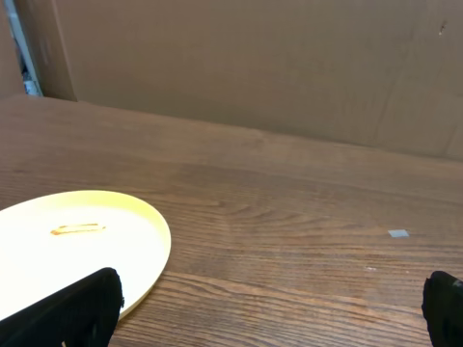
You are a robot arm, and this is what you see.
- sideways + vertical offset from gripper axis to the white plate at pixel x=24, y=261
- Move the gripper 228 mm left and 125 mm down.
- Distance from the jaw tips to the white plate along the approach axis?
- About 148 mm, forward only.
